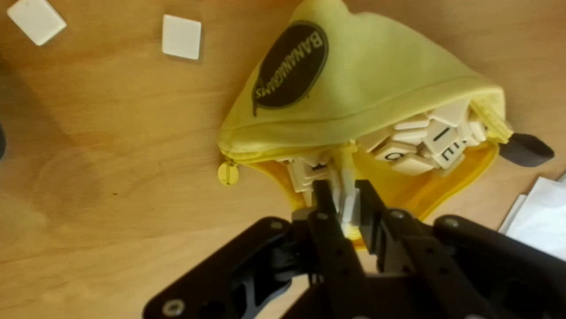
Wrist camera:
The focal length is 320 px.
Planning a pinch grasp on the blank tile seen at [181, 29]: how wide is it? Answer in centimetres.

about 1.9cm

